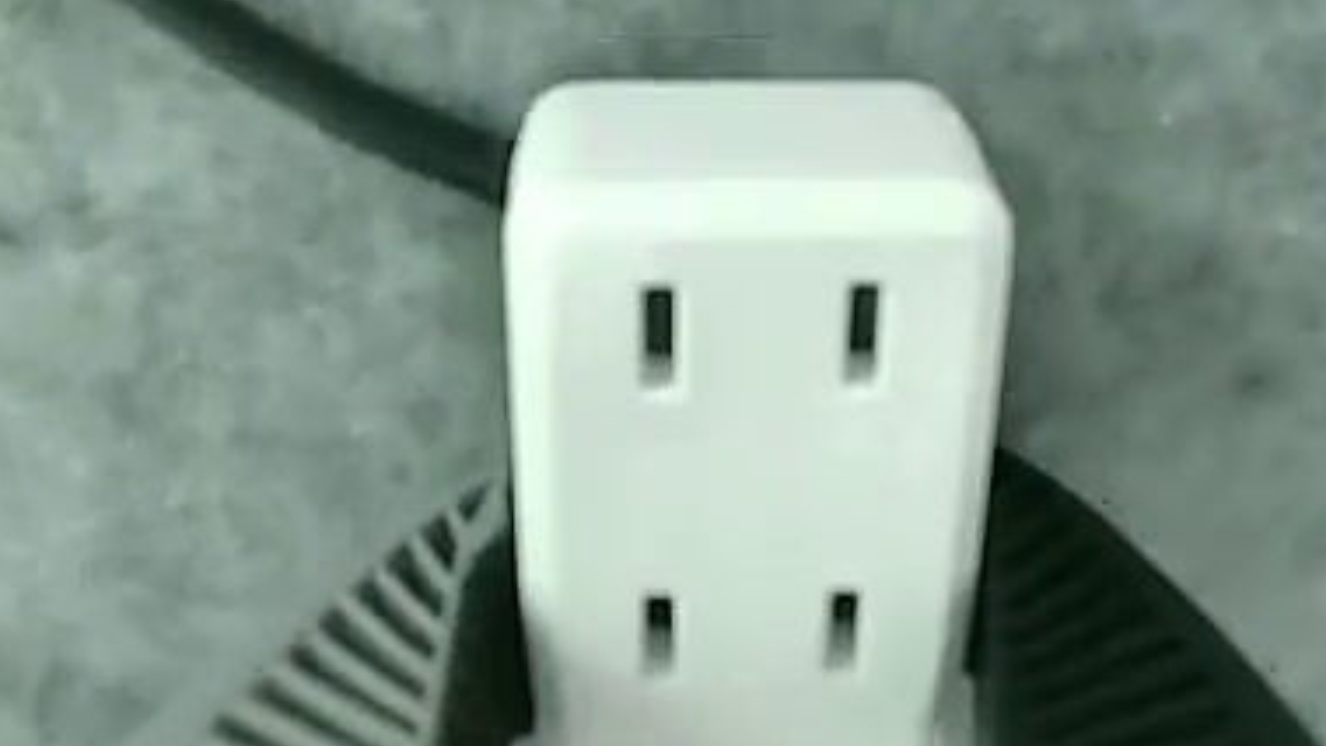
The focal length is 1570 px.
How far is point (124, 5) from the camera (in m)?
0.109
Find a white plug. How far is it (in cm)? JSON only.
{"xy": [753, 274], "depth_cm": 9.3}
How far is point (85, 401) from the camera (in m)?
0.114
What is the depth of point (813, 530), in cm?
10.1
